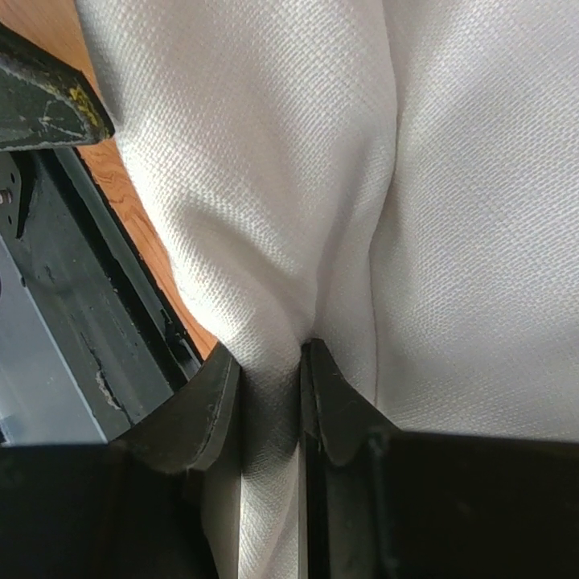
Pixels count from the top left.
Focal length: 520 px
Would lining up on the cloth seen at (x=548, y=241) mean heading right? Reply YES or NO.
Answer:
YES
